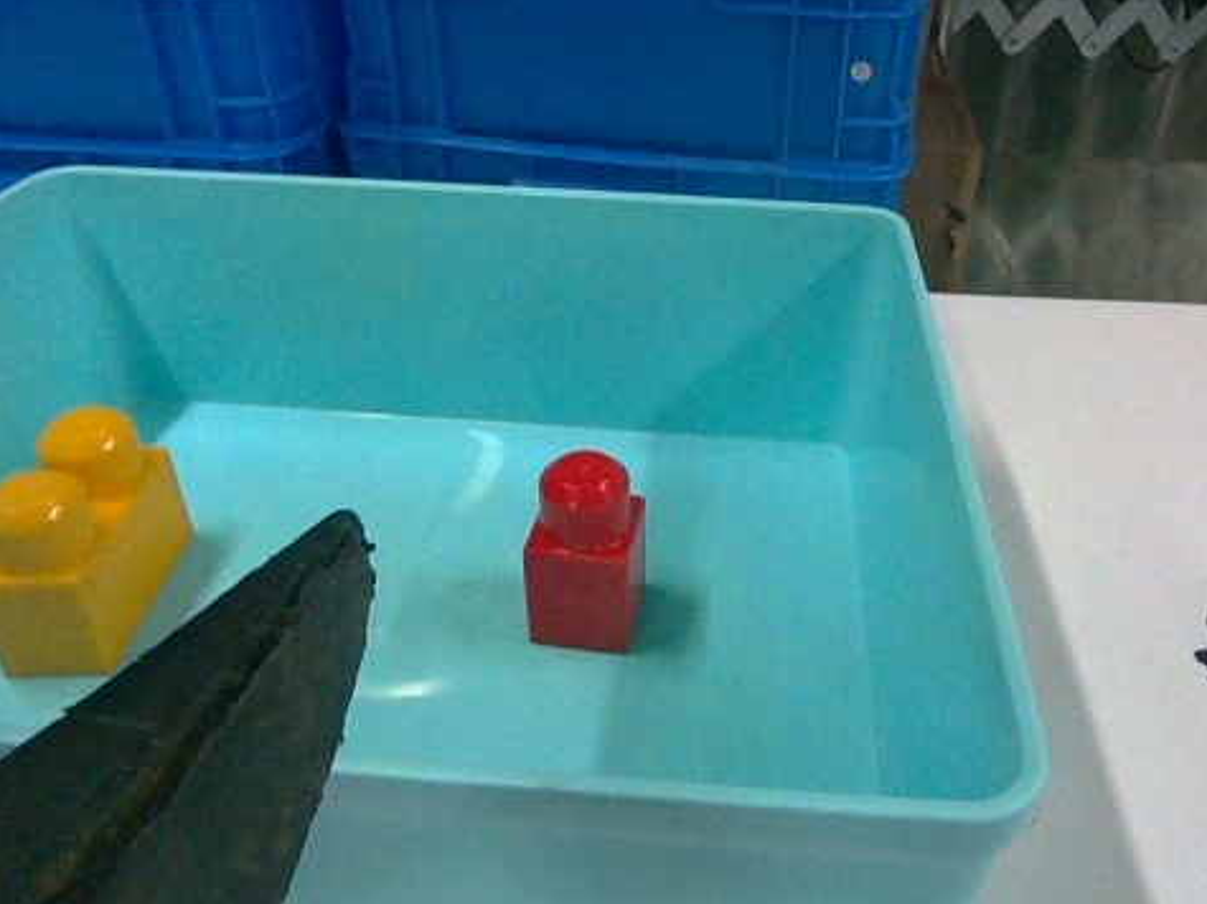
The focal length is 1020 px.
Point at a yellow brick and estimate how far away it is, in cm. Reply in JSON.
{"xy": [74, 537], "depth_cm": 27.5}
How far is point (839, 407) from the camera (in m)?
0.392
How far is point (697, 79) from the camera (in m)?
0.526
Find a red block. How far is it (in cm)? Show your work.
Location: (588, 557)
Edge pixels: (584, 450), (584, 648)
Span in the image = 648 - 450 = 198 px
True span ~ 6.1 cm
Depth = focal length * true span / span in the image = 1020 * 6.1 / 198 = 31.4 cm
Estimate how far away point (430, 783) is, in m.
0.158
